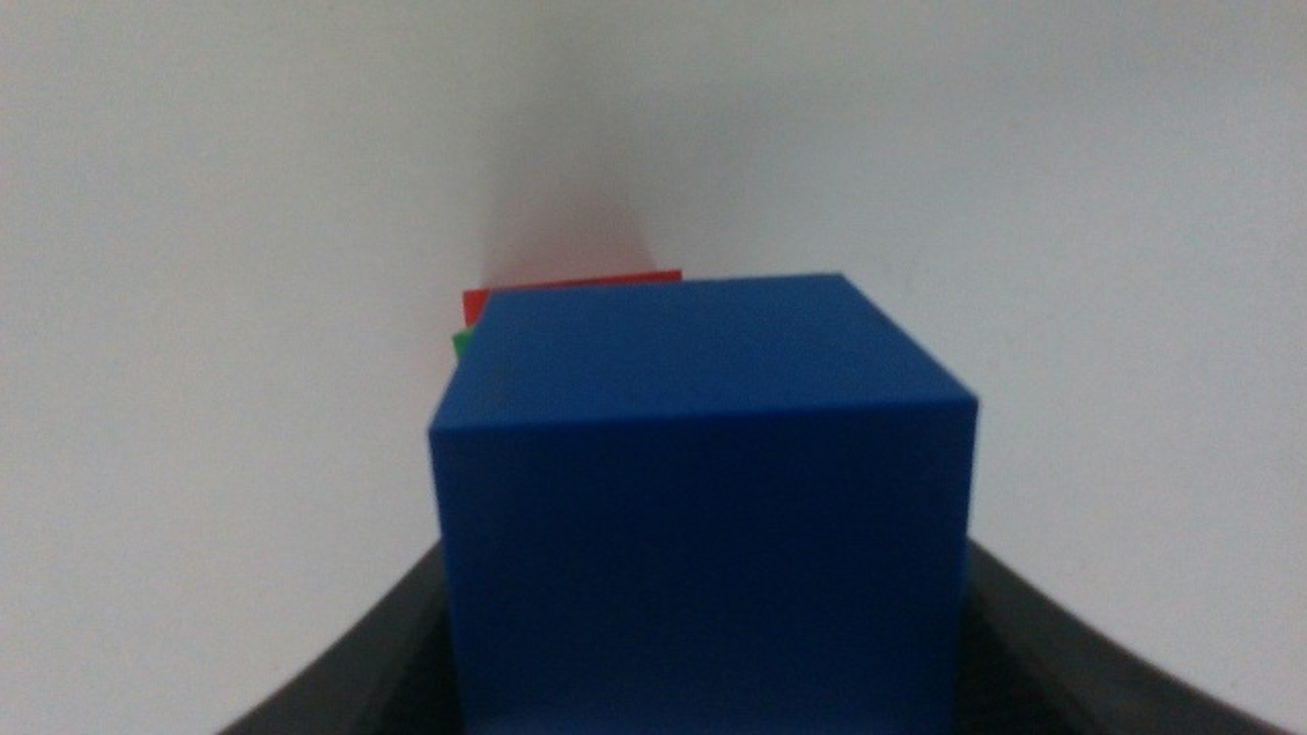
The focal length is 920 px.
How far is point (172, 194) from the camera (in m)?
0.25
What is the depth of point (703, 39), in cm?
25.5
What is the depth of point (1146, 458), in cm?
27.7
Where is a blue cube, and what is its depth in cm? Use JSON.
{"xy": [705, 491], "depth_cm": 10.1}
